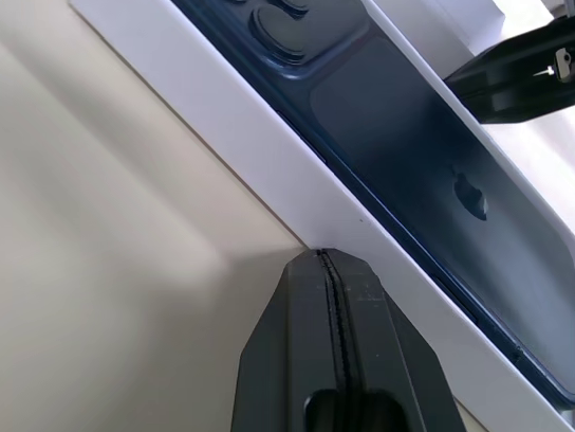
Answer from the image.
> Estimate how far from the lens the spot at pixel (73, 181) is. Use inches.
3.4
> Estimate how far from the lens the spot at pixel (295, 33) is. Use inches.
4.1
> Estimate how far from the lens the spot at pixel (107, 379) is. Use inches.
2.8
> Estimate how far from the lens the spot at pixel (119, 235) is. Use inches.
3.4
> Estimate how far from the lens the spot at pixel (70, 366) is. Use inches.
2.7
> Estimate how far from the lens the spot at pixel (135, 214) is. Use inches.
3.5
